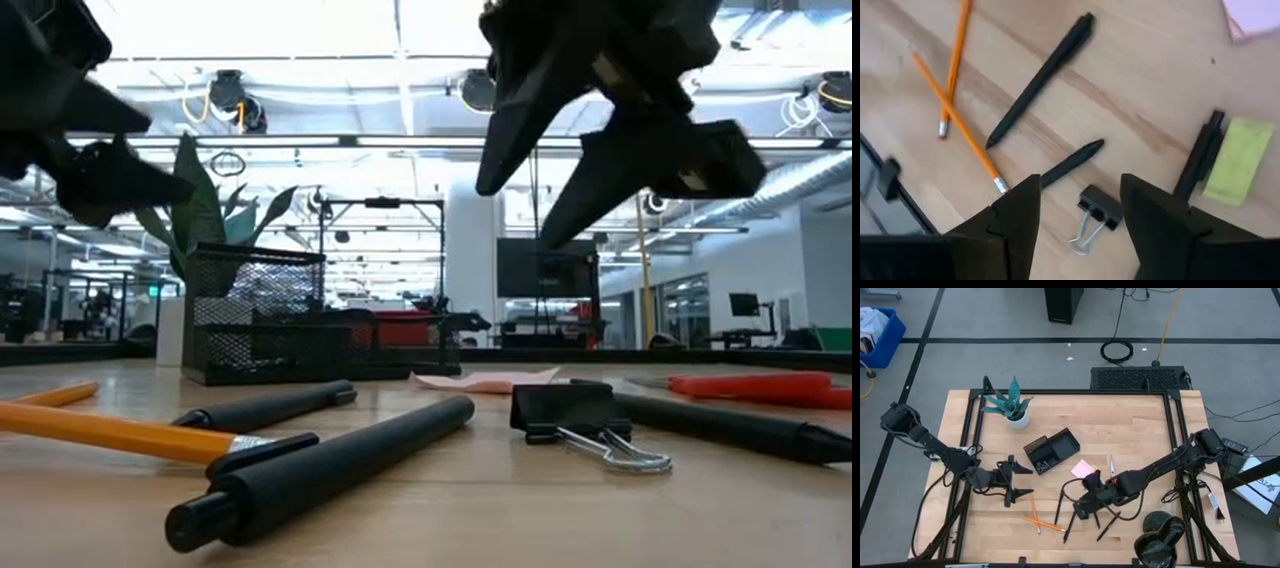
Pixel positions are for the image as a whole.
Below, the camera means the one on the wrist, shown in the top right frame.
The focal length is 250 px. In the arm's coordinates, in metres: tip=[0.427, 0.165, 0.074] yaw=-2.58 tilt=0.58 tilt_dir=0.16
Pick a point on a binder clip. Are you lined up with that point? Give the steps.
Binder clip: at (1093, 218)
Where the gripper would land: (1129, 154)
Error right in the picture ≈ -0.024 m
Error up in the picture ≈ -0.052 m
Picture right, in the arm's axes = (cos(yaw), sin(yaw)) = (cos(-2.58), sin(-2.58)) = (-0.846, -0.533)
Picture up, in the arm's axes = (-sin(yaw), cos(yaw)) = (0.533, -0.846)
Move = error right * picture right + error up * picture up = -0.024 * (-0.846, -0.533) + (-0.052) * (0.533, -0.846) = (-0.007, 0.057) m
New position = tip + move = (0.427, 0.165) + (-0.007, 0.057) = (0.420, 0.222) m
Length of the move = sqrt((-0.007)^2 + 0.057^2) = 0.057 m
Lined up (within 0.02 m)? 0.057 >= 0.02, so no
